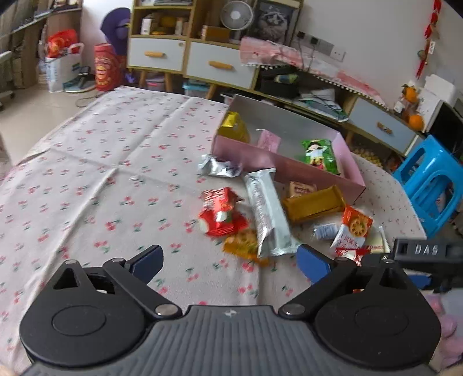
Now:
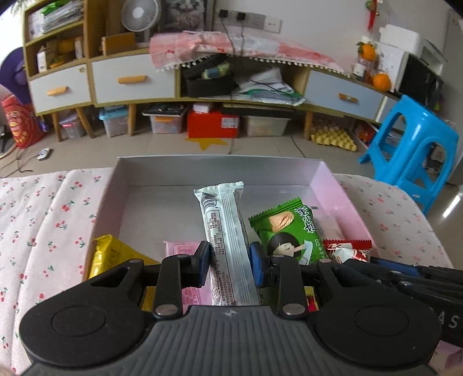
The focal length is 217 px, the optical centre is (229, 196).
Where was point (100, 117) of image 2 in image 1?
[184, 86]
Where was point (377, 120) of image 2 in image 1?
[405, 154]
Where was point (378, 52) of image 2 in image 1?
[420, 97]
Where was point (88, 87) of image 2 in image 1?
[182, 60]
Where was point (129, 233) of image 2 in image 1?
hidden
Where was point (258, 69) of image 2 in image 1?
[317, 86]
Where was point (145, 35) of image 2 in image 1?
[236, 34]
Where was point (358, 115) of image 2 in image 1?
[391, 145]
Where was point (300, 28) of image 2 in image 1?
[359, 62]
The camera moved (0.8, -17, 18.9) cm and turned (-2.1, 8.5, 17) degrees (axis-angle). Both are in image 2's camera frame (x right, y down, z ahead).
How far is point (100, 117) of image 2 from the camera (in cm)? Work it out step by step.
In image 1: (184, 86)
Lens distortion: too large to triangulate
Depth ≈ 80.7 cm
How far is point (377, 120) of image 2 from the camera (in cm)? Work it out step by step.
In image 1: (405, 154)
Lens distortion: too large to triangulate
Depth ≈ 90.9 cm
